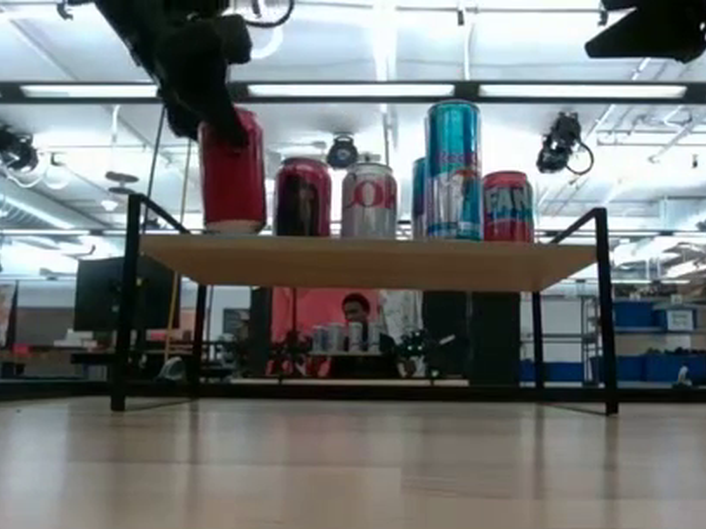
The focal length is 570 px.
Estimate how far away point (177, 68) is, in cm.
55.6
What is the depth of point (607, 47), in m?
0.415
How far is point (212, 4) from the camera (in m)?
0.625
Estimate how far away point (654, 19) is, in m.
0.414
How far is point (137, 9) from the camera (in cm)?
54.6
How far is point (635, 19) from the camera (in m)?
0.414
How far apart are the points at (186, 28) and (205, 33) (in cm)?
1.6
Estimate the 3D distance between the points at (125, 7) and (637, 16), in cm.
46.3
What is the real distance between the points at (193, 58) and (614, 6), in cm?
37.0
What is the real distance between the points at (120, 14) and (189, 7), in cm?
8.1
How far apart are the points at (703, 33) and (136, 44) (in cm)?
50.5
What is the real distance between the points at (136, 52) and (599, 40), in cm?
43.7
